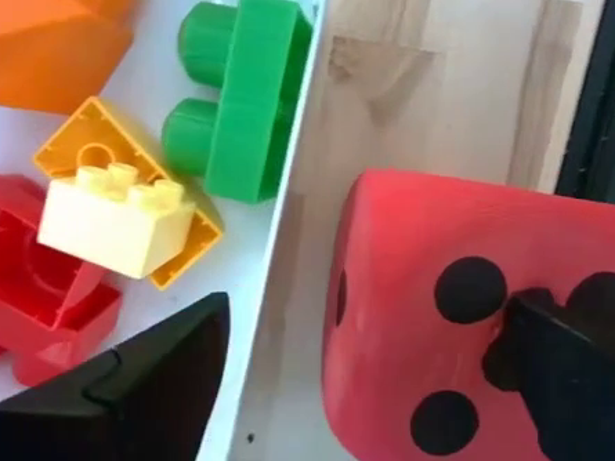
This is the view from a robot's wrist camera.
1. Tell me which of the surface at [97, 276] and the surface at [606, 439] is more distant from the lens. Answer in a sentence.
The surface at [97, 276] is more distant.
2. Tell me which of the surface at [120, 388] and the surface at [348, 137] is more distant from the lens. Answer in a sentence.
The surface at [348, 137] is more distant.
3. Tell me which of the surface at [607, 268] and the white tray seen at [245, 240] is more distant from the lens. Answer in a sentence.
The white tray seen at [245, 240] is more distant.
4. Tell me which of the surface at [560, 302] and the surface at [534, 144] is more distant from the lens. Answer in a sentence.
The surface at [534, 144] is more distant.
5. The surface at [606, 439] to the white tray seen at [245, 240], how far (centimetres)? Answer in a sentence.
My estimate is 13.6 centimetres.
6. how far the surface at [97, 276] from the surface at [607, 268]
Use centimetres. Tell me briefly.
Roughly 15.6 centimetres.
